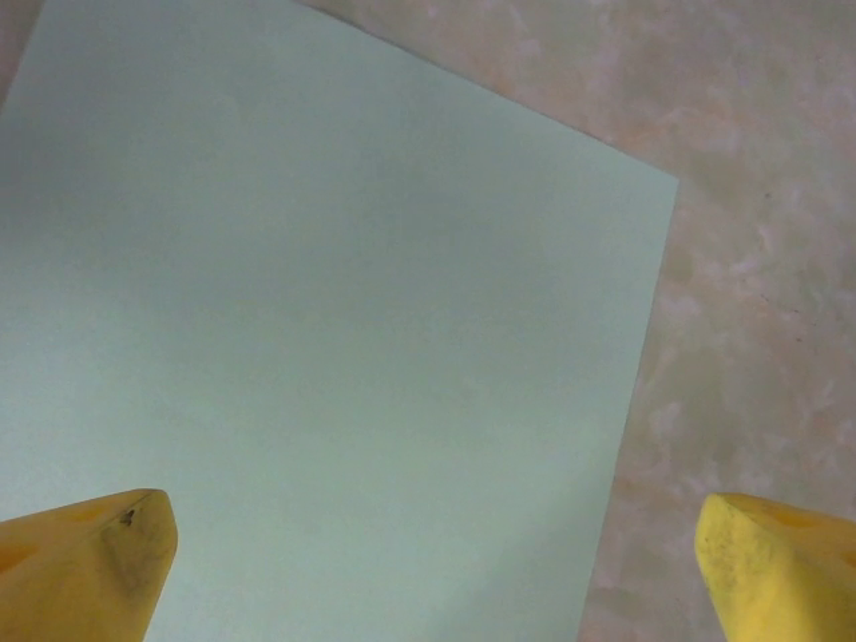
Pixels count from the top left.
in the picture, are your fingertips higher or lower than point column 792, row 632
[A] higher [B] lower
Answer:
[A]
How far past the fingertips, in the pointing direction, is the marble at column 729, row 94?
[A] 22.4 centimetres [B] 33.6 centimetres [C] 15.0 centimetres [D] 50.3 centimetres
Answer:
[C]
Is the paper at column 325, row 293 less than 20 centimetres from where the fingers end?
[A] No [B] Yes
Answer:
[B]
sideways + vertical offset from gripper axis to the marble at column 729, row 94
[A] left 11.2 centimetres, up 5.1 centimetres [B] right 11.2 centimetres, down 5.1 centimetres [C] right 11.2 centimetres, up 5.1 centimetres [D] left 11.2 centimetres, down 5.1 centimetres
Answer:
[C]
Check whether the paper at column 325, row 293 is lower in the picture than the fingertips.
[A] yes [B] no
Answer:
[B]
